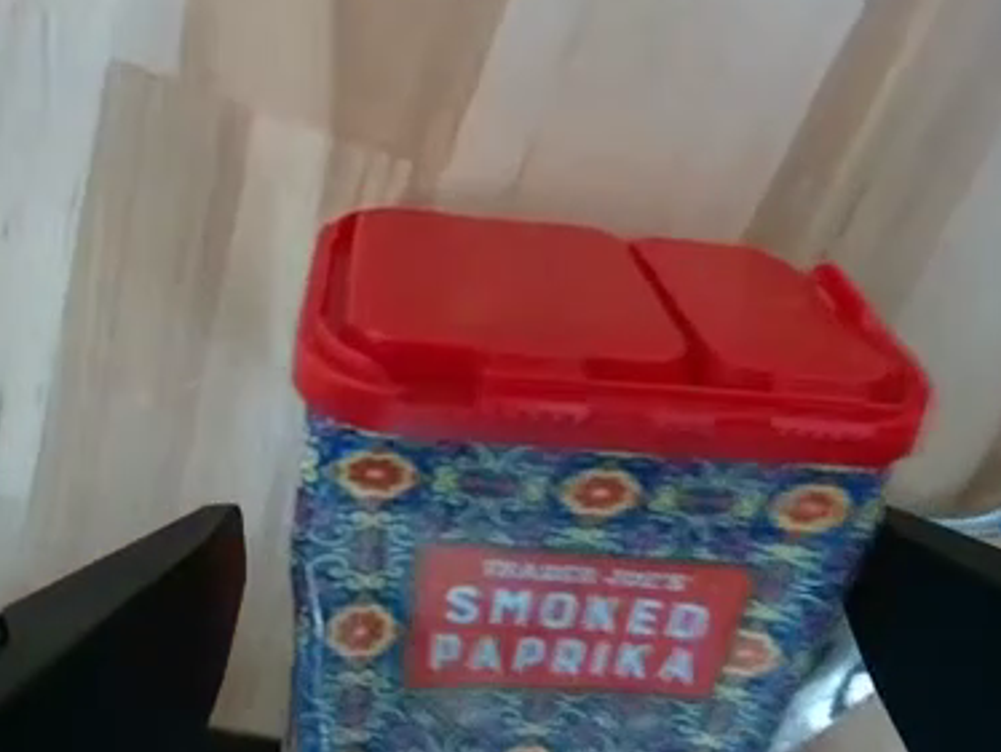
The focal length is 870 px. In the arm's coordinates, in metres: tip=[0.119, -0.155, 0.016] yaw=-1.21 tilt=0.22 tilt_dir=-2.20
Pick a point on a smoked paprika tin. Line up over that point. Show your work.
Smoked paprika tin: pixel (598, 539)
Where the gripper would land: (545, 537)
Error right in the image ≈ 0.002 m
Error up in the image ≈ 0.013 m
Image right, in the arm's axes = (cos(yaw), sin(yaw)) = (cos(-1.21), sin(-1.21)) = (0.353, -0.936)
Image up, in the arm's axes = (-sin(yaw), cos(yaw)) = (0.936, 0.353)
Move = error right * image right + error up * image up = 0.002 * (0.353, -0.936) + 0.013 * (0.936, 0.353) = (0.013, 0.003) m
New position = tip + move = (0.119, -0.155) + (0.013, 0.003) = (0.132, -0.152) m
Length of the move = sqrt(0.013^2 + 0.003^2) = 0.013 m
Lined up before the move (within 0.02 m)? 0.013 < 0.02, so yes
